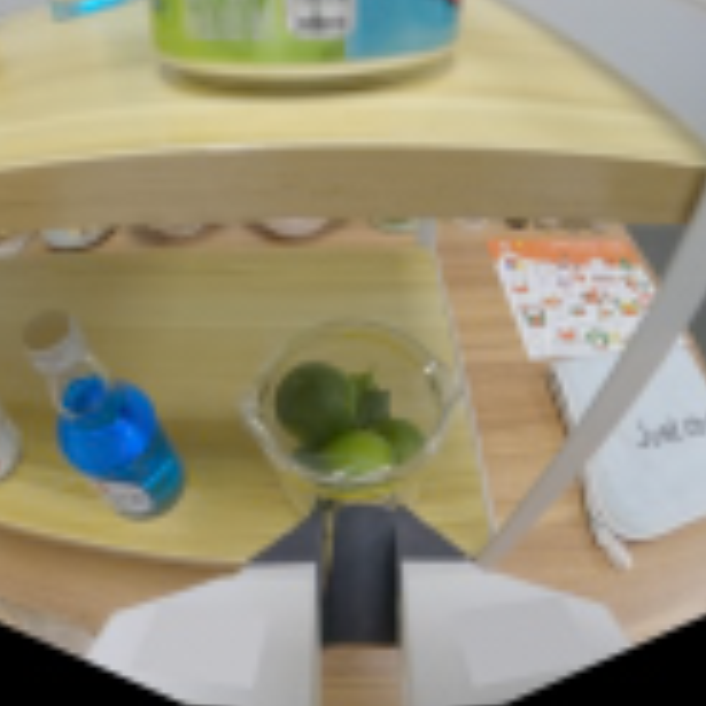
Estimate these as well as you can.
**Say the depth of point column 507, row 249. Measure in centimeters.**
56.6 centimeters.

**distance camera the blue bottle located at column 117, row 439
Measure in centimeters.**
15.5 centimeters.

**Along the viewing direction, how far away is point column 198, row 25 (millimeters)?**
55 millimeters.

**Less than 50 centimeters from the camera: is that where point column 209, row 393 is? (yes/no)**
Yes.

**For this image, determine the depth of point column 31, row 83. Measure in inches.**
3.0 inches.

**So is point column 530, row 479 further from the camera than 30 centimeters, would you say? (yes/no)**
Yes.

